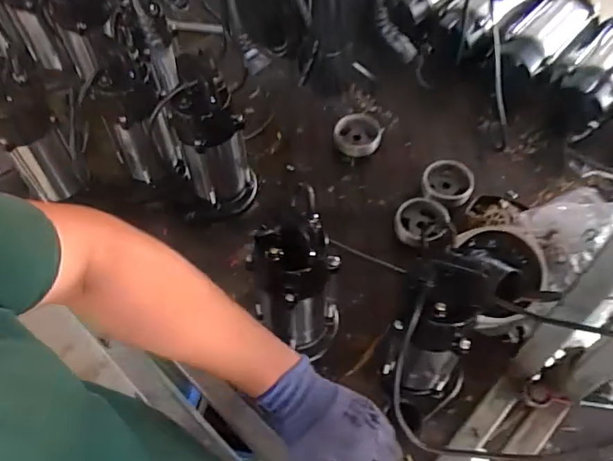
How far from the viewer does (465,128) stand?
1.08m

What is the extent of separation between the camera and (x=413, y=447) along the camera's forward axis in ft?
2.36

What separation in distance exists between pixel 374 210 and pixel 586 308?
41.8 cm

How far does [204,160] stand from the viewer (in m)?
0.80

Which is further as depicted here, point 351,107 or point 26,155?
point 351,107

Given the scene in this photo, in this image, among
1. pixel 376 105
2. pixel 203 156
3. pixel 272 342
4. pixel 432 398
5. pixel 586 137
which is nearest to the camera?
pixel 272 342

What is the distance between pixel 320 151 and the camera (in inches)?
40.91

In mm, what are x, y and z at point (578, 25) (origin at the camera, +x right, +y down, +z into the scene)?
(543, -409, 1071)

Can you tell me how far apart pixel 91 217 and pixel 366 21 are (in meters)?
0.80

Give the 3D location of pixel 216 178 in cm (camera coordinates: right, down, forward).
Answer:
(-14.1, -8.2, 84.1)

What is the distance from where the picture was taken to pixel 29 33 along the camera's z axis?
102.9 cm

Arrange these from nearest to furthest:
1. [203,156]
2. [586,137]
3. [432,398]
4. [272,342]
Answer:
[272,342] → [432,398] → [203,156] → [586,137]

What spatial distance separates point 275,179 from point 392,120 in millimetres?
263

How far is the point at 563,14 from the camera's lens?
1.06 meters

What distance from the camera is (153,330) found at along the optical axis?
20.13 inches

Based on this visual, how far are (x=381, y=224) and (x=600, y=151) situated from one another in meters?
0.41

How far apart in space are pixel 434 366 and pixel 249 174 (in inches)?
17.18

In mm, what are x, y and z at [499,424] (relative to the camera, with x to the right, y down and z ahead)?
(271, 272, 754)

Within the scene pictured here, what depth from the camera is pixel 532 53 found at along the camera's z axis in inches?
39.85

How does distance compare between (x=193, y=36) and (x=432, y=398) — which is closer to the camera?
(x=432, y=398)

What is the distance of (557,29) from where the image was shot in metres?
1.06

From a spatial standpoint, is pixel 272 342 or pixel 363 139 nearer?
pixel 272 342

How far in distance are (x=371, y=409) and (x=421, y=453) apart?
23.0 centimetres
